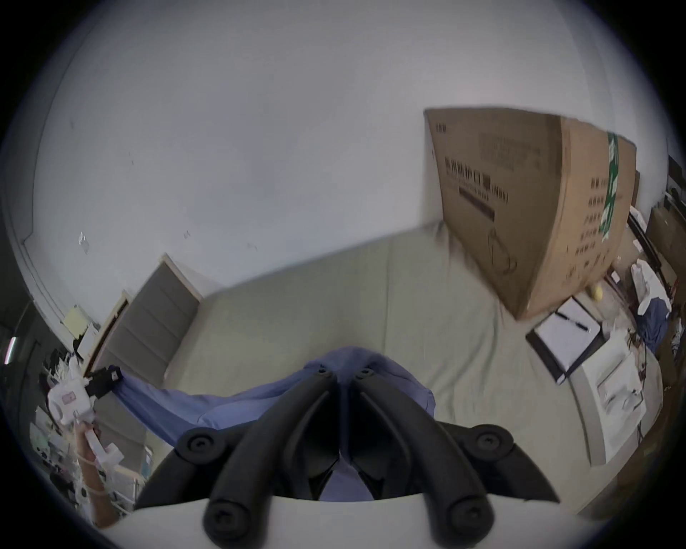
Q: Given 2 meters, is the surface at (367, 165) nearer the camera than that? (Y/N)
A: Y.
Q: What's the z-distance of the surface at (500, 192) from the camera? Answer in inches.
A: 14.7
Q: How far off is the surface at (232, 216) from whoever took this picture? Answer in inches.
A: 32.9
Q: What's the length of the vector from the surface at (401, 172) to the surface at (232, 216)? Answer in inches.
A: 30.6
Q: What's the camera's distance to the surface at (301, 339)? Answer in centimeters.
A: 62.5
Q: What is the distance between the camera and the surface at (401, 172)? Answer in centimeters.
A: 74.0
